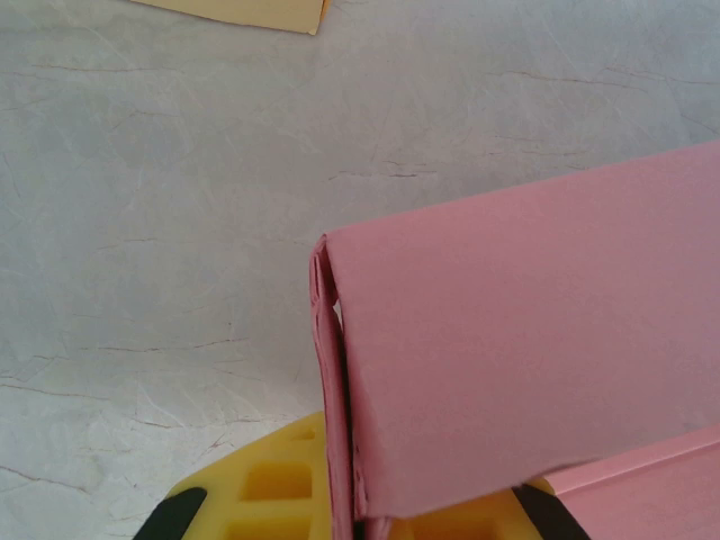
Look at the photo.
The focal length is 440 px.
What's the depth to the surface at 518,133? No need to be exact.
Maybe 17 cm.

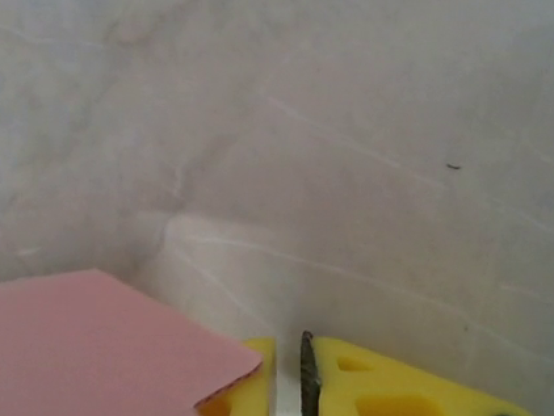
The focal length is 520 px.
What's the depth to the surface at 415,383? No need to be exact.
Maybe 7 cm.

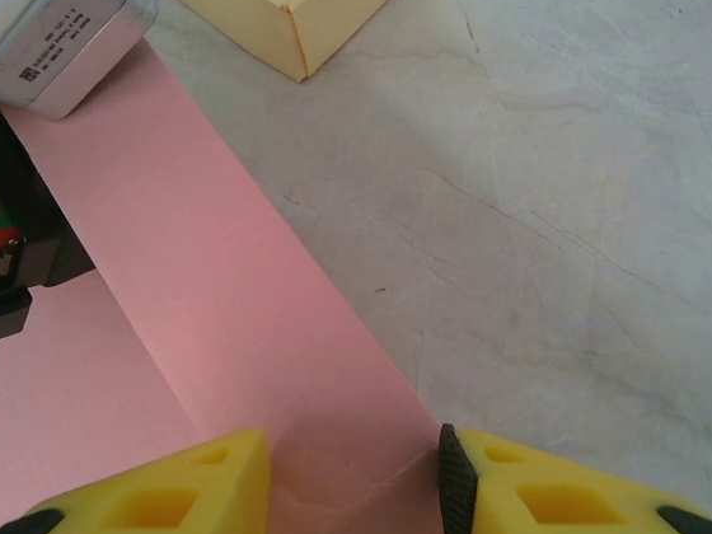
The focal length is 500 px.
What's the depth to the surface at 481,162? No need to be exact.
Maybe 21 cm.

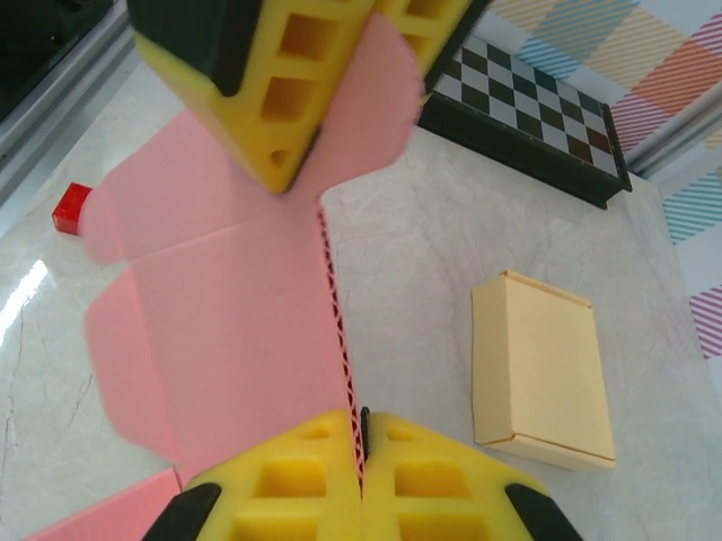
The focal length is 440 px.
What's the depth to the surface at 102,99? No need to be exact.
Maybe 38 cm.

